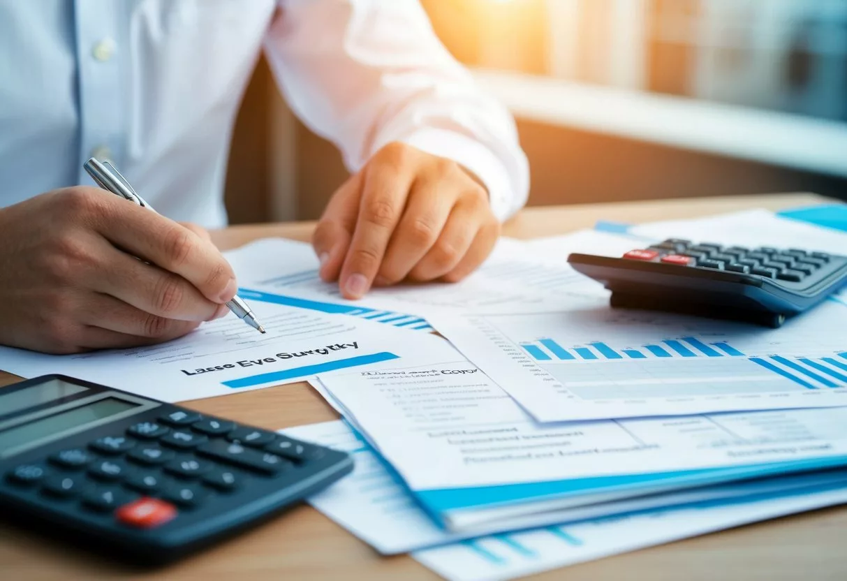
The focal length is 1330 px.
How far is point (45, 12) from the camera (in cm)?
91.6
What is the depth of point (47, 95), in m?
0.921
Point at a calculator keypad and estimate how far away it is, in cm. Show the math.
Location: (735, 258)
Edges: (623, 255), (825, 265)
Span in pixels = sqrt((825 - 623)^2 + (265 - 255)^2) = 202 px
True span ≈ 10.9 cm
Distance from the camera = focal length * true span / span in pixels = 1330 * 10.9 / 202 = 71.8 cm
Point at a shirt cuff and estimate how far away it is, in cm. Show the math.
Location: (470, 163)
Edges: (420, 128), (516, 208)
Span in pixels = sqrt((516 - 420)^2 + (208 - 128)^2) = 125 px
True span ≈ 8.6 cm
Distance from the camera = focal length * true span / span in pixels = 1330 * 8.6 / 125 = 91.5 cm
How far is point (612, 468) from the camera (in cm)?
52.9
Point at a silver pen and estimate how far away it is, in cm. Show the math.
Location: (128, 193)
Edges: (89, 159), (263, 332)
Span in pixels = sqrt((263 - 89)^2 + (332 - 159)^2) = 245 px
True span ≈ 12.3 cm
Distance from the camera = focal length * true span / span in pixels = 1330 * 12.3 / 245 = 66.8 cm
